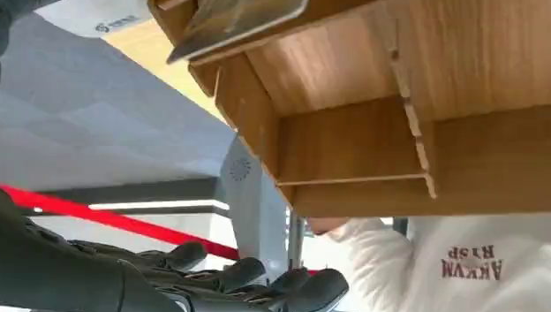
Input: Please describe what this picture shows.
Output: The picture shows a brown wooden structure with compartments above dark robotic fingers, with a person in a white top and a red strip in the background.
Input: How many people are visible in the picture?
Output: One person
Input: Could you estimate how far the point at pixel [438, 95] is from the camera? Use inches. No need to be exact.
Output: 10 inches
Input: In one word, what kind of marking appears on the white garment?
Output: Lettering
